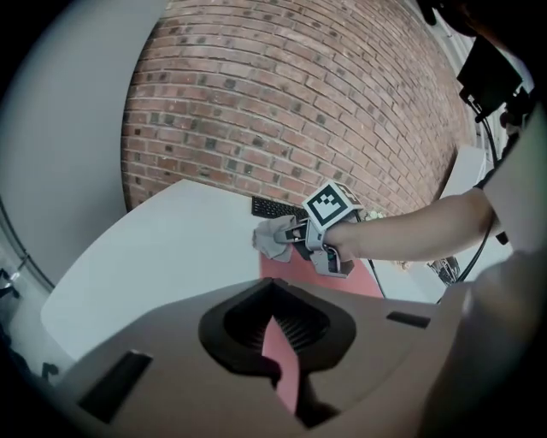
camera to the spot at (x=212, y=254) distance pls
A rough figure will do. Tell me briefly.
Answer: Looks like 10 in.
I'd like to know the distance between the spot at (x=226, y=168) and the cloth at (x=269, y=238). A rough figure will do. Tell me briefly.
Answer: 14 in or so.
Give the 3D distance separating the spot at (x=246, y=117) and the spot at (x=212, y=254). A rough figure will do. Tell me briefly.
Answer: Roughly 18 in in a straight line.
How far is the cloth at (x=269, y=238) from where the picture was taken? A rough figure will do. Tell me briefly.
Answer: 12 in.
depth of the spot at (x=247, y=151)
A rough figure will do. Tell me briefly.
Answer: I'd estimate 18 in.
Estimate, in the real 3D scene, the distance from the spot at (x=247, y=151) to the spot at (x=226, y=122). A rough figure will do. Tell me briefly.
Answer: 5 in or so.
